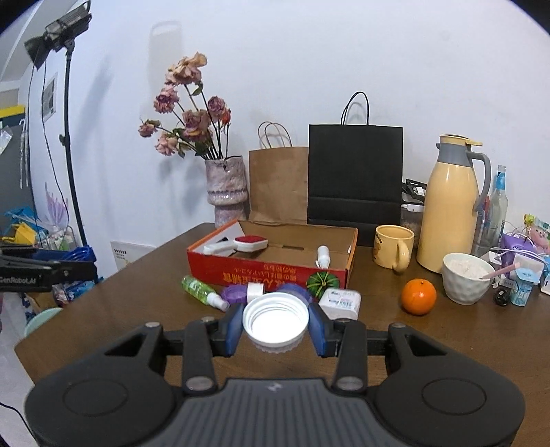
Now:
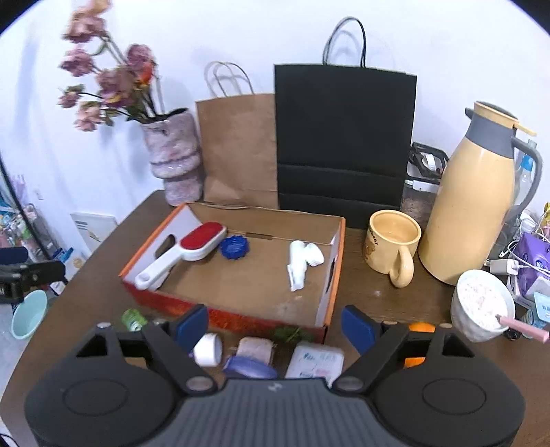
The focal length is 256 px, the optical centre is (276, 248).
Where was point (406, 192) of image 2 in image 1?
[403, 215]
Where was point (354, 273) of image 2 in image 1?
[366, 268]
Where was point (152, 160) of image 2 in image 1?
[211, 189]
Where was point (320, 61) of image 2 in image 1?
[339, 122]
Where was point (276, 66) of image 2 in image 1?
[310, 125]
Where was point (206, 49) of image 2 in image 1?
[259, 112]
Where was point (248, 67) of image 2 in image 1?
[289, 129]
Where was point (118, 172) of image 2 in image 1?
[169, 205]
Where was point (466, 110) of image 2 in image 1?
[437, 145]
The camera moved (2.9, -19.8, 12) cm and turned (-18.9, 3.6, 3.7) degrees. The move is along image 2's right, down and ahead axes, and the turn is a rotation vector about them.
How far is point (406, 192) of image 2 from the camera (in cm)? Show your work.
In image 1: (403, 215)
Lens distortion: too large to triangulate
Depth ≈ 45.6 cm
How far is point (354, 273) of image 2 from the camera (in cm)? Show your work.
In image 1: (366, 268)
Lens distortion: small
Without the rotation = (366, 268) rotated by (18.9, -3.6, -3.7) degrees = (349, 177)
Parallax in y = 177 - 273 = -96 px
Pixels from centre = 177 - 248 = -71 px
Depth = (focal length · move down - pixels from centre · move ahead) / parallax = (256 · (-19.8) - (-71) · 12) / (-96) = (-5068.8 - (-852)) / (-96) = -4216.8 / (-96) = 43.9 cm
